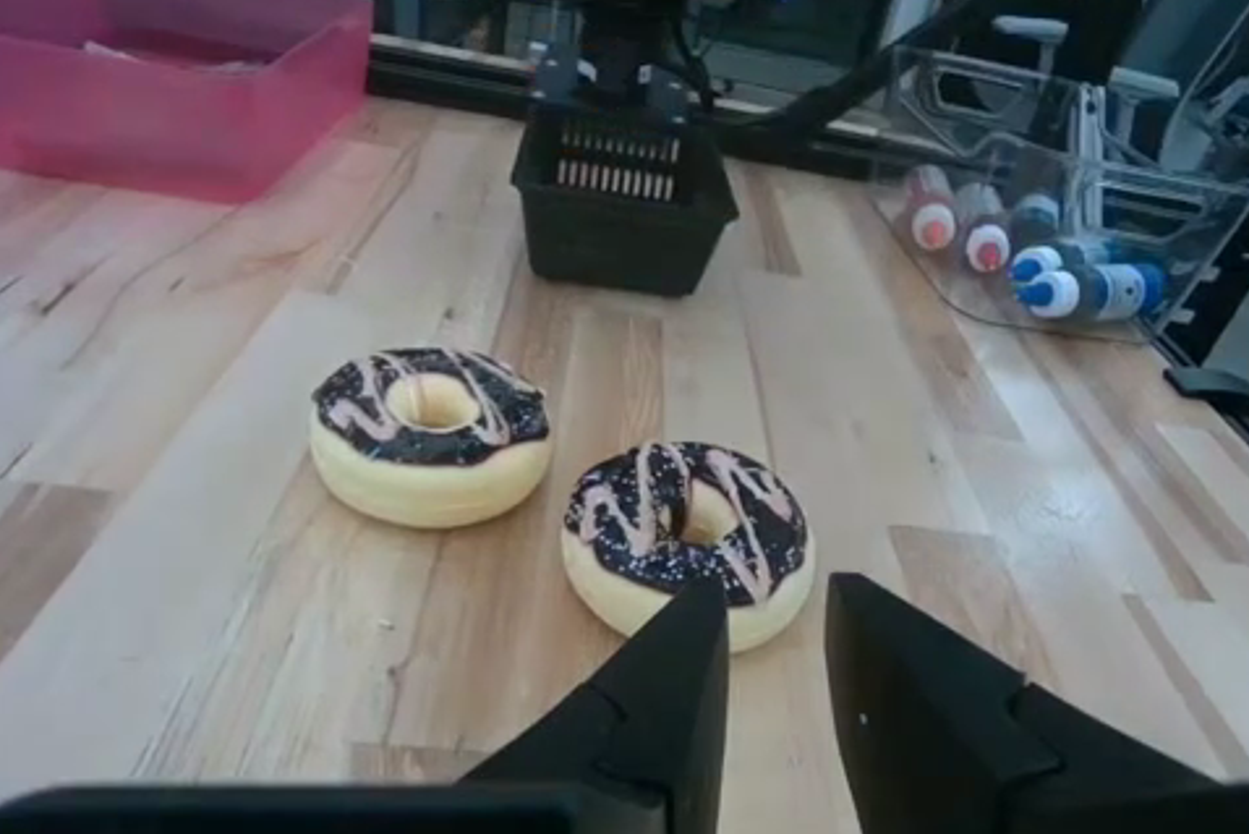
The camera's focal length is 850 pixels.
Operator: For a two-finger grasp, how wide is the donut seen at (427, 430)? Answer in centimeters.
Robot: 7.7 cm
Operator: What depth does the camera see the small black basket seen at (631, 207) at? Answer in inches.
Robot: 16.2 in
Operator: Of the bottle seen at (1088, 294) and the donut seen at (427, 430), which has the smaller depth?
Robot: the donut
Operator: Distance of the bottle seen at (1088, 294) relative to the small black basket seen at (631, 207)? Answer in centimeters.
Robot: 29.1 cm
